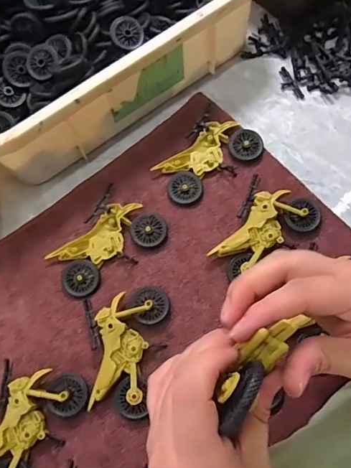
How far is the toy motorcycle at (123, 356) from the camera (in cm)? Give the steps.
Opposite edges: (138, 290), (128, 409)
Physical size ≈ 11.1 cm
Size in pixels = sqrt((138 - 128)^2 + (409 - 290)^2) = 119 px
Focal length ≈ 400 px
Distance = focal length * physical size / size in pixels = 400 * 11.1 / 119 = 37.3 cm
